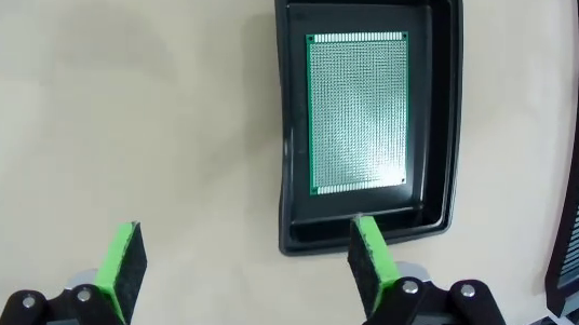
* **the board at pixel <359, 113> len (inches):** 4.8
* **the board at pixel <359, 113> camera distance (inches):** 11.1
